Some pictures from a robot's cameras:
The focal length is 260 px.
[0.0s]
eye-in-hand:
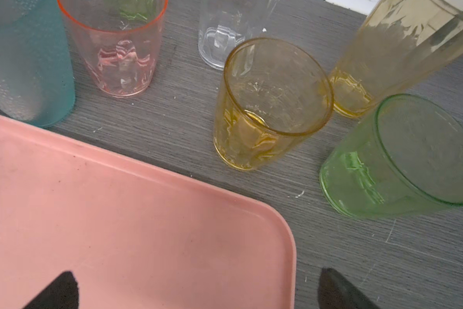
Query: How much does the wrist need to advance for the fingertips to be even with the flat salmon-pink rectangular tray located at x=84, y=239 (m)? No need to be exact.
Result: About 0.08 m.
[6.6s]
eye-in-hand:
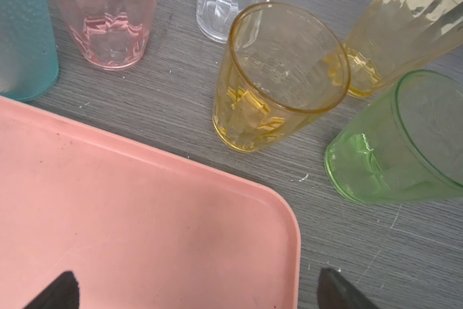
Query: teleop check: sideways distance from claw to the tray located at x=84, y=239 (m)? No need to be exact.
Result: Left 0.08 m.
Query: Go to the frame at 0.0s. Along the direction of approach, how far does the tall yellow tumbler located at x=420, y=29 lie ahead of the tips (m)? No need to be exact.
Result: About 0.16 m.
